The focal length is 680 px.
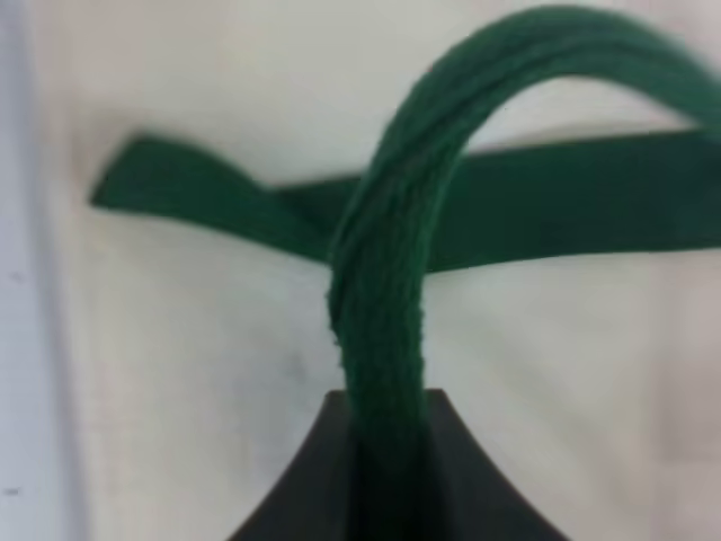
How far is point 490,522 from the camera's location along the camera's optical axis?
0.081 m

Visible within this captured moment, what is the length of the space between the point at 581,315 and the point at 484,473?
18.3 cm

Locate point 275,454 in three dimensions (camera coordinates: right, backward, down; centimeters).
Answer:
(-3.5, -26.4, 6.9)

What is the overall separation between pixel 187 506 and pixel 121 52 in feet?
0.547

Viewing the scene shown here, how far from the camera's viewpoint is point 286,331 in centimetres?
25.4

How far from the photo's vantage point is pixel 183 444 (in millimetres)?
260

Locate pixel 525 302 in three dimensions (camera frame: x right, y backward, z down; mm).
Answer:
(60, -259, 11)

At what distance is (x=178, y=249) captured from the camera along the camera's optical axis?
9.67 inches

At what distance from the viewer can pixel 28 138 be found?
235 millimetres

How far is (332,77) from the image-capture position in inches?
9.33

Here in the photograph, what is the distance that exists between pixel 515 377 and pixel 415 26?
0.443 feet

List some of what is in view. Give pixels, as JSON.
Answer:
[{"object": "green handle", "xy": [383, 327]}]

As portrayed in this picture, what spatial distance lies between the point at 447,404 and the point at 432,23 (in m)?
0.164

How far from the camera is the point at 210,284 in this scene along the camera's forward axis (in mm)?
249

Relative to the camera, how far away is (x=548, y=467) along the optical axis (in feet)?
0.900
